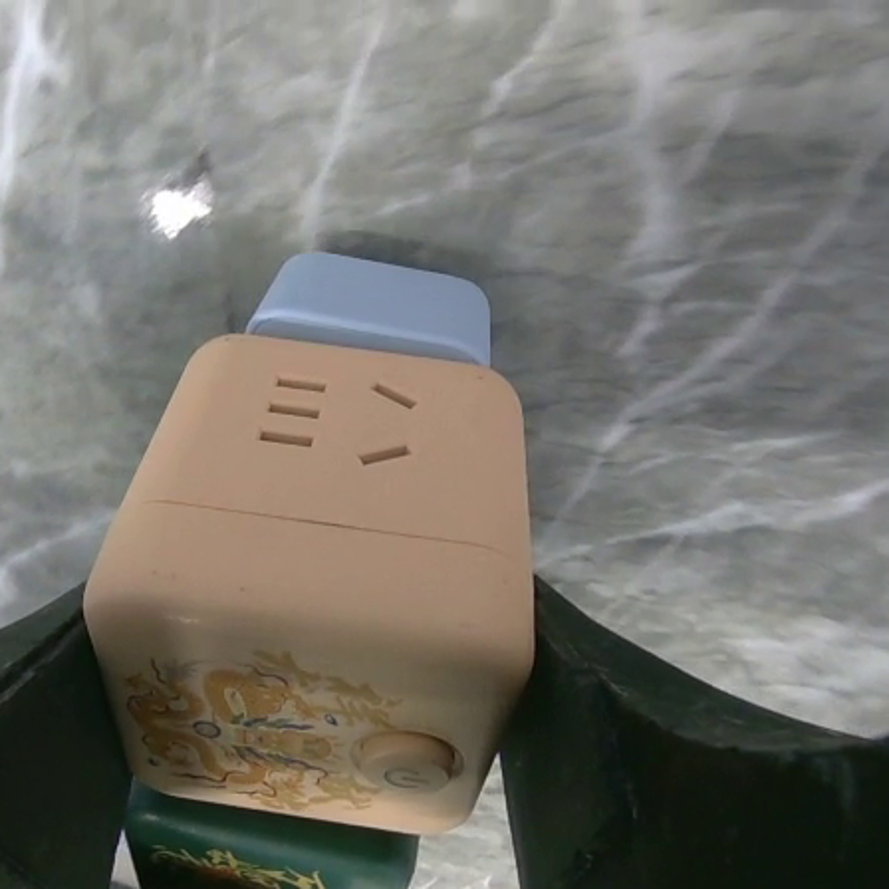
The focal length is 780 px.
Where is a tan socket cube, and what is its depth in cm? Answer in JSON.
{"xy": [312, 610], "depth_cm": 9.6}
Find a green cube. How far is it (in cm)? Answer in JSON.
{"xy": [201, 854], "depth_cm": 14.3}
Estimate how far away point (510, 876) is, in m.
0.301
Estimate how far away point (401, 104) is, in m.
0.141
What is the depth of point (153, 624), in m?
0.099
